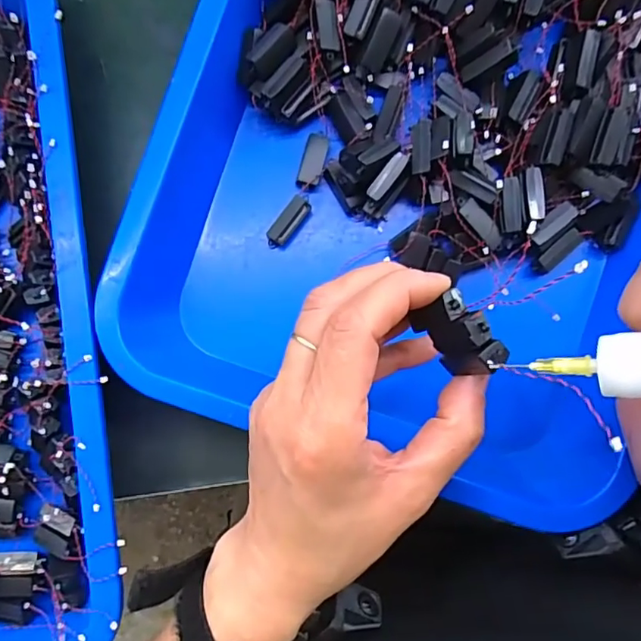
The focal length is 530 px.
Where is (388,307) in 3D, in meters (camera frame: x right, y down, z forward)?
(0.024, -0.004, 0.187)

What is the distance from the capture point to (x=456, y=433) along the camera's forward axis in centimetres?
20.0

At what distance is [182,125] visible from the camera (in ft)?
0.858

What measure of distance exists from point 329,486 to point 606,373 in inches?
3.81

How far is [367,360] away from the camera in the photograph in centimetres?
18.3

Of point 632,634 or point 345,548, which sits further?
point 632,634

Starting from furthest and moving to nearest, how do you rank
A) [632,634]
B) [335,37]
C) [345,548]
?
[335,37]
[632,634]
[345,548]

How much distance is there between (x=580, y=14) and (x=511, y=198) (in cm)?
10.9

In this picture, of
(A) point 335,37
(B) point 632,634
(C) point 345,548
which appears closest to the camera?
(C) point 345,548

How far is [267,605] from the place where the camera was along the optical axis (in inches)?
8.36

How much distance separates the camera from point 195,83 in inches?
10.28

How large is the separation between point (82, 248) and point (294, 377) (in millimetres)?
134

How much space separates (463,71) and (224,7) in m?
0.126

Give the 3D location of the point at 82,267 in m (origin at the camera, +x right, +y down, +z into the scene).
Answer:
(-0.115, -0.026, 0.256)

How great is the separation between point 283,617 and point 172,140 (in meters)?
0.221

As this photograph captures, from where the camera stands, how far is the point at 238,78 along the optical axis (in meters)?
0.290

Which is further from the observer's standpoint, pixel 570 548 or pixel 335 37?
pixel 335 37

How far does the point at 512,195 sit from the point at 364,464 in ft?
0.526

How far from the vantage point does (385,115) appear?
29.3 centimetres

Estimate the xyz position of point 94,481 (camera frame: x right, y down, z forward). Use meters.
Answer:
(-0.106, 0.075, 0.243)

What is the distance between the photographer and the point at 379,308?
0.608ft

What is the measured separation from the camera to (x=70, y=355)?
25.0cm

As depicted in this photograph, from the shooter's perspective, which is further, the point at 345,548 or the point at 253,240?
the point at 253,240
